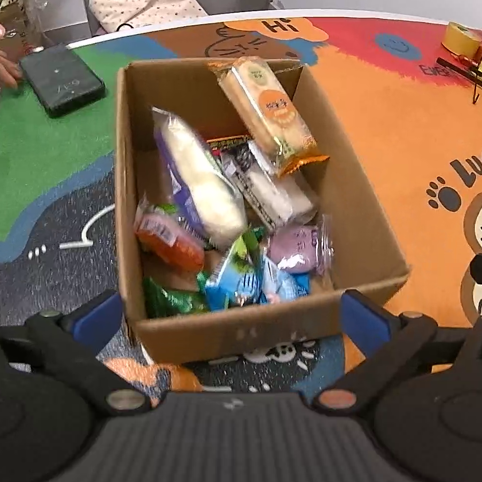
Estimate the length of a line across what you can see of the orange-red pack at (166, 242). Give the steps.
Actual size ≈ 2.6 cm
Edge pixels: (157, 256), (179, 224)
Apparent size = sqrt((179 - 157)^2 + (256 - 224)^2) = 39 px
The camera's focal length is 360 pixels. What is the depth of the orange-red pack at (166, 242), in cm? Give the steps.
Depth = focal length * actual size / apparent size = 360 * 2.6 / 39 = 24.0 cm
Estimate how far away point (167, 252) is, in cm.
23.6
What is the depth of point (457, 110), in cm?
46.1
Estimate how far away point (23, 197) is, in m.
0.30
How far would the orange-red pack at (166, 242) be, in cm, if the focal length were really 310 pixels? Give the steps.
Depth = focal length * actual size / apparent size = 310 * 2.6 / 39 = 20.7 cm
